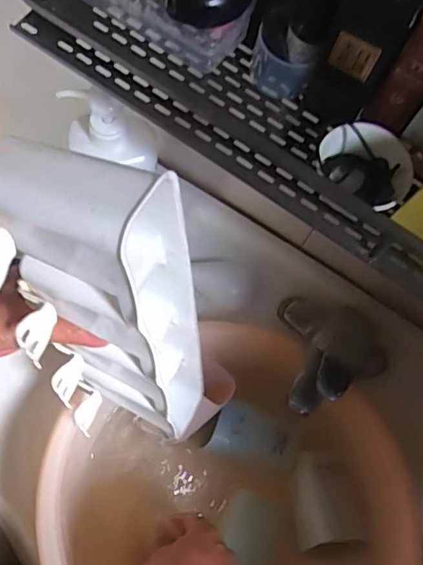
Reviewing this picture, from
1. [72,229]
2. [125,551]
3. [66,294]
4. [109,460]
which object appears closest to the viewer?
[72,229]

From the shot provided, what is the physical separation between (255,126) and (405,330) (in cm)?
33.4

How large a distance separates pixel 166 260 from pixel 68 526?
35.1cm

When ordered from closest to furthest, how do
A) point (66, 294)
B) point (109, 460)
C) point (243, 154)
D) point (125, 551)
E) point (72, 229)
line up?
point (72, 229)
point (66, 294)
point (243, 154)
point (125, 551)
point (109, 460)

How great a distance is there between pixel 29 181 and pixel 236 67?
194mm

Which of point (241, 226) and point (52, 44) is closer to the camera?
point (52, 44)

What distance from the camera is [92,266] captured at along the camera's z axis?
0.265 meters

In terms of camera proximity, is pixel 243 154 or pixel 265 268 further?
pixel 265 268

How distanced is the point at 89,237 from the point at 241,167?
145mm

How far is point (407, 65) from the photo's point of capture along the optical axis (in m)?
0.306

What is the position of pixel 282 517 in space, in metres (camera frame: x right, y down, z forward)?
(0.074, 0.250, 0.558)

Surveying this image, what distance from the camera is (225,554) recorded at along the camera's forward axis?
0.442 metres

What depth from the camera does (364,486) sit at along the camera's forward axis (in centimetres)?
56.2

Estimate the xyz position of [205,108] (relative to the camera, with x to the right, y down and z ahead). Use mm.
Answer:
(-5, -122, 366)

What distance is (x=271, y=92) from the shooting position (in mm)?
378

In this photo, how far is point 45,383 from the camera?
0.555 metres

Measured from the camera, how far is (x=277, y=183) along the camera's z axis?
0.353 metres

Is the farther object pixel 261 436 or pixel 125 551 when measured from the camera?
pixel 261 436

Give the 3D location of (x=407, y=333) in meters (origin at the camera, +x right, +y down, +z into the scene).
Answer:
(0.215, 0.056, 0.595)

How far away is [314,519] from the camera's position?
55.4 centimetres

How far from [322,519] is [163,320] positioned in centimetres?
32.2

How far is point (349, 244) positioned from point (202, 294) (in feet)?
0.914

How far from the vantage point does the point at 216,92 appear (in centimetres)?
37.1
